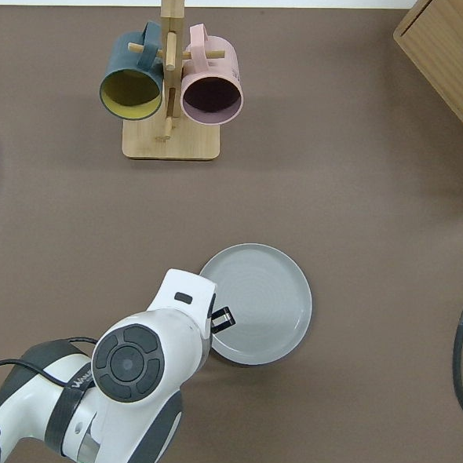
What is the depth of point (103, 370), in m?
0.51
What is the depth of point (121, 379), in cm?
49.9
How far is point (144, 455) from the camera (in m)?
0.53
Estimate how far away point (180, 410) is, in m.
0.56
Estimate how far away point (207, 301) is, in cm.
64.2
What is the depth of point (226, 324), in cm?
76.1
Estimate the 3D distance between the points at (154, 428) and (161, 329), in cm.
9.8
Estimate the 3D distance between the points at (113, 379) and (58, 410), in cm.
8.8
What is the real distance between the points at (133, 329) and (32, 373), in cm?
12.9
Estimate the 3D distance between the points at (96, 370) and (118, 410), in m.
0.04
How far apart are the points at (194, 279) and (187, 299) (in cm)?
2.5
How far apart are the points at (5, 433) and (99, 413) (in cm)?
8.9
